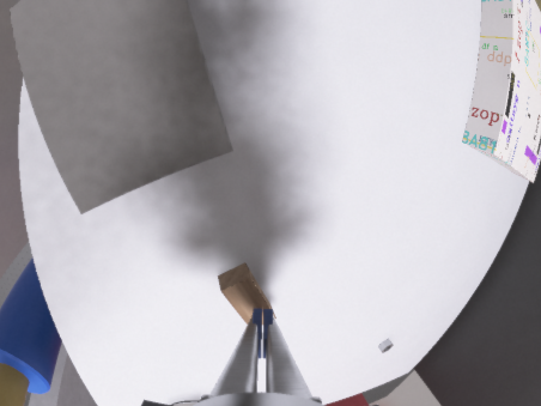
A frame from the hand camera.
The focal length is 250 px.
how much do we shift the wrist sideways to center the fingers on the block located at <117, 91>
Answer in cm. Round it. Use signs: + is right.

-4

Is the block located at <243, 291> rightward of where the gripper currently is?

nope

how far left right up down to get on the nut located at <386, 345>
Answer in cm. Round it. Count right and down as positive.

(17, 13)

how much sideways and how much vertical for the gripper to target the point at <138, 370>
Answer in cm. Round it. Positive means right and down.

(-12, 9)

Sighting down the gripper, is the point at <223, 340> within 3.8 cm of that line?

nope

